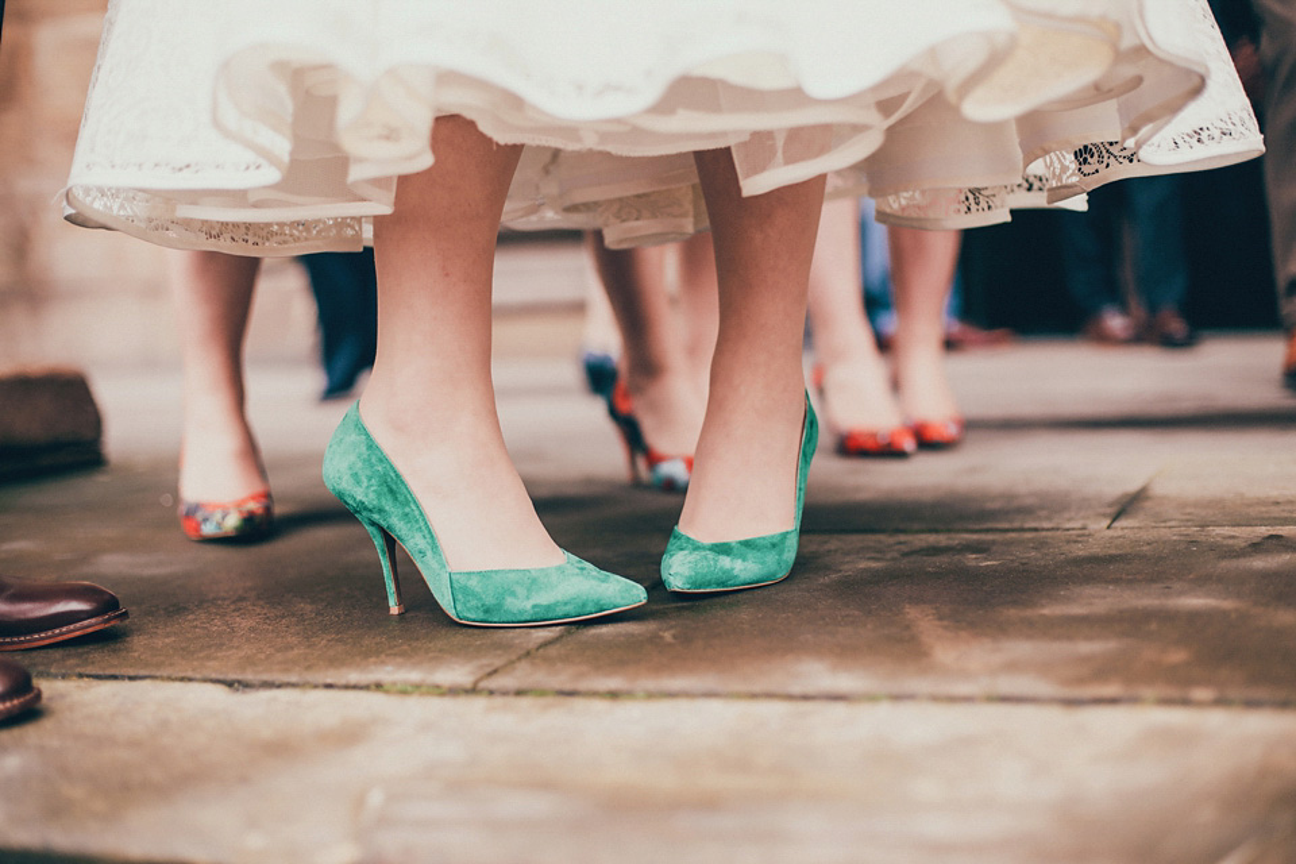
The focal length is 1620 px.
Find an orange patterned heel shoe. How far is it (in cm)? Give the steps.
Position in the image: (641, 451)
Endpoints: (609, 394), (675, 490)
Span in the image = sqrt((675 - 609)**2 + (490 - 394)**2) = 116 px
Actual span ~ 12.0 cm
Distance = focal length * actual span / span in the image = 1620 * 12.0 / 116 = 167.6 cm
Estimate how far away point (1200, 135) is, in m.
1.192
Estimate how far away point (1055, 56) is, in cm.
99.3
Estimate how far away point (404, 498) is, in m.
1.116
